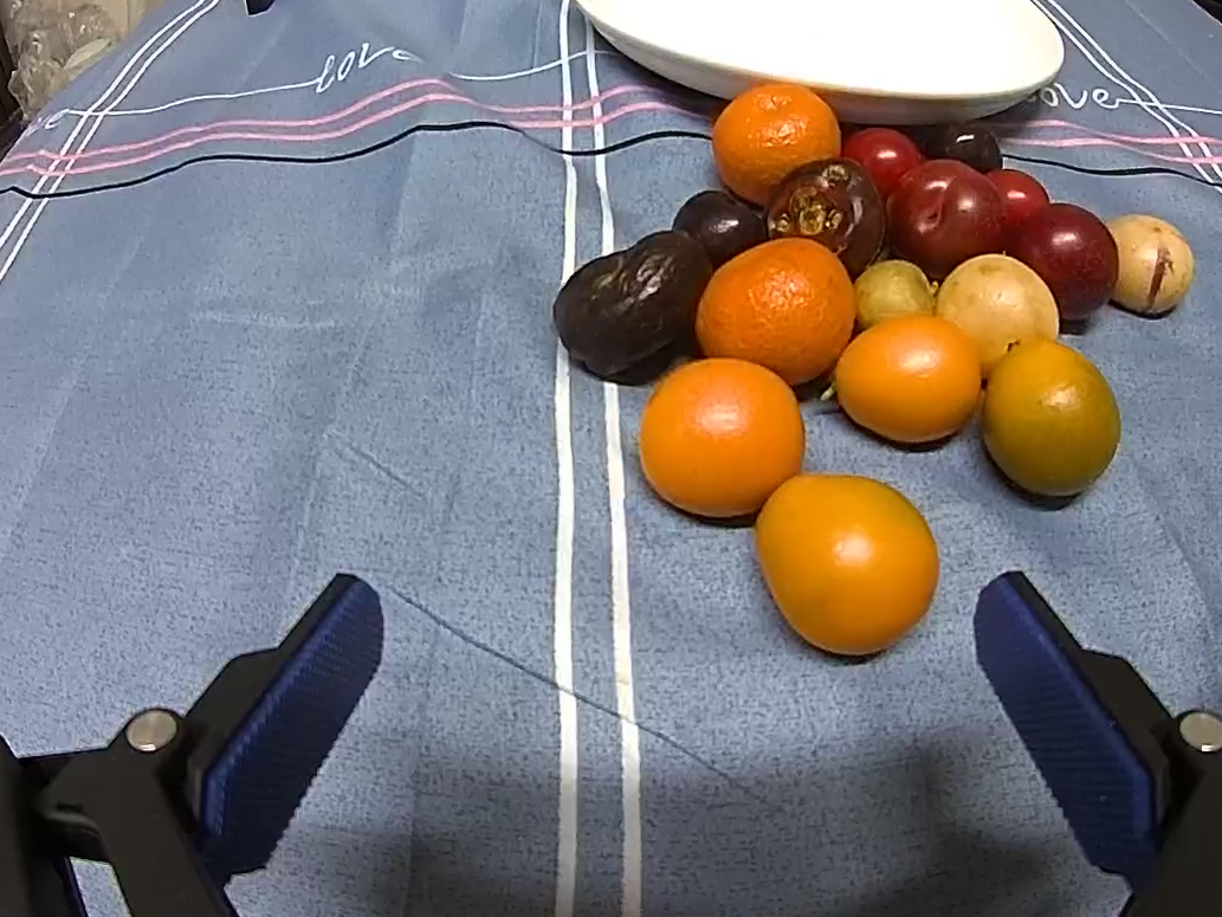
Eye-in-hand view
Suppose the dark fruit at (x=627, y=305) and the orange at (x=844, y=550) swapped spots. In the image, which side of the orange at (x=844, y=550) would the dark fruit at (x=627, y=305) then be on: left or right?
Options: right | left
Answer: right
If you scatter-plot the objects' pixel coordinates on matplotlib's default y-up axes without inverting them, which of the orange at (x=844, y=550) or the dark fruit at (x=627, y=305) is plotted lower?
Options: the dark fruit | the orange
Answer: the dark fruit
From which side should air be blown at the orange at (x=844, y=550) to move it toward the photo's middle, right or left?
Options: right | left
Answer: right
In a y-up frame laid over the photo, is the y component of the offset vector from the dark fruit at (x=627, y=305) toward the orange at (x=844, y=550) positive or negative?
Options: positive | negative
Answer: negative
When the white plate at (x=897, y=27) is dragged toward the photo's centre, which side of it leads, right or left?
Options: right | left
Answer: left
